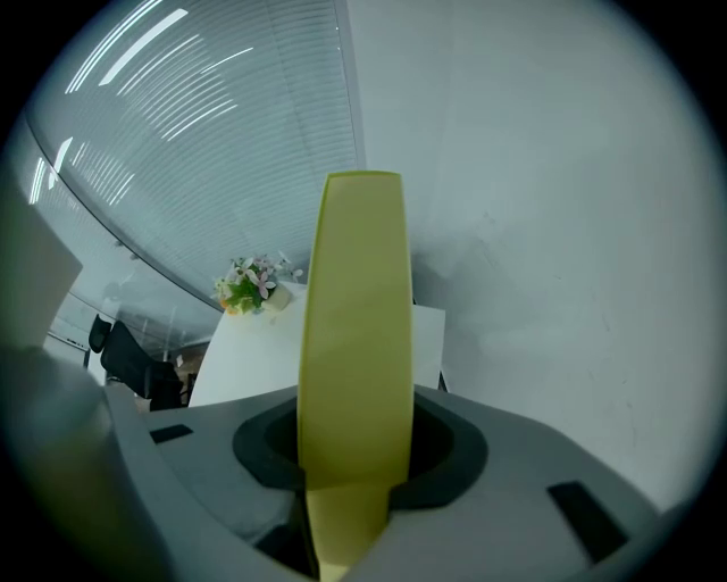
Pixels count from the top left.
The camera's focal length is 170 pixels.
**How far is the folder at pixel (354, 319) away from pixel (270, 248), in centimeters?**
81.5 cm

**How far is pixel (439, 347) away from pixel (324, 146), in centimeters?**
70.5 cm

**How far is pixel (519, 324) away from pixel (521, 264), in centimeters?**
16.6 cm

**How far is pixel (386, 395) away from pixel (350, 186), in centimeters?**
11.6 cm

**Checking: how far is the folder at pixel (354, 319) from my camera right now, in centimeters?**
7.7 cm

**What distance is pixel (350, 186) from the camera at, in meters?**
0.097 m

